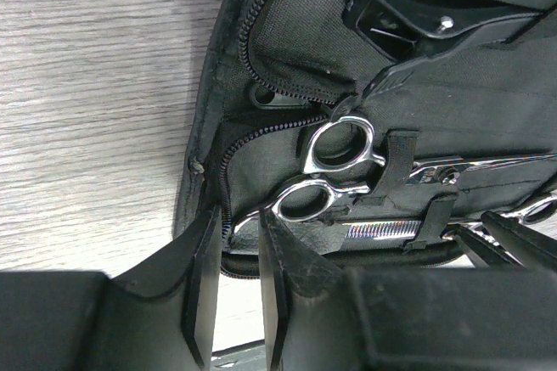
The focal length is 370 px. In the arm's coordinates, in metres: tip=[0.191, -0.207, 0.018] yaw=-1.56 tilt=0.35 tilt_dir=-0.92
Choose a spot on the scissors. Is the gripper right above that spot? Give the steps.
Scissors: at (441, 171)
Where the gripper would land: (236, 212)
Error right in the image ≈ 0.095 m
Error up in the image ≈ 0.003 m
Image right, in the arm's axes = (cos(yaw), sin(yaw)) = (cos(-1.56), sin(-1.56)) = (0.011, -1.000)
Image up, in the arm's axes = (-sin(yaw), cos(yaw)) = (1.000, 0.011)
Move = error right · image right + error up · image up = 0.095 · (0.011, -1.000) + 0.003 · (1.000, 0.011) = (0.004, -0.095) m
Target = tip + move = (0.191, -0.207) + (0.004, -0.095) = (0.195, -0.302) m
Distance to move = √(0.004² + (-0.095)²) = 0.095 m
Lined up (within 0.02 m)? 0.095 ≥ 0.02, so no
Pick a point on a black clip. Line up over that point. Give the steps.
Black clip: at (415, 31)
Where the gripper would land: (236, 212)
Error right in the image ≈ 0.055 m
Error up in the image ≈ 0.070 m
Image right, in the arm's axes = (cos(yaw), sin(yaw)) = (cos(-1.56), sin(-1.56)) = (0.011, -1.000)
Image up, in the arm's axes = (-sin(yaw), cos(yaw)) = (1.000, 0.011)
Move = error right · image right + error up · image up = 0.055 · (0.011, -1.000) + 0.070 · (1.000, 0.011) = (0.071, -0.054) m
Target = tip + move = (0.191, -0.207) + (0.071, -0.054) = (0.262, -0.261) m
Distance to move = √(0.071² + (-0.054)²) = 0.089 m
Lined up before moving (within 0.02 m)? 0.089 ≥ 0.02, so no
